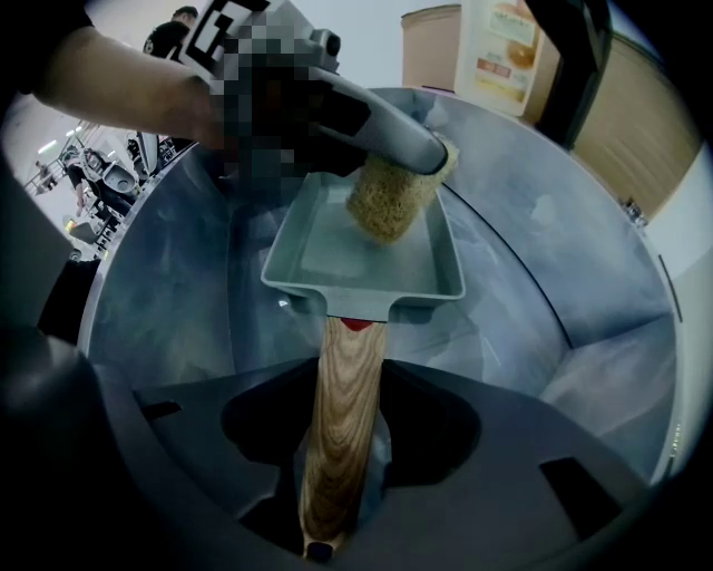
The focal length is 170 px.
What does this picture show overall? A fisheye view shows a hand-held gripper pressing a rough, yellowish scrubber onto a rectangular pan in a metal basin, with people in the background.
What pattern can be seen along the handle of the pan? It has a wavy brown wood-grain pattern.
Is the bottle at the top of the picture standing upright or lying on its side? standing upright
the depth at the loofah scrubber at (392, 200)? Report lengths in millimeters. 117 mm
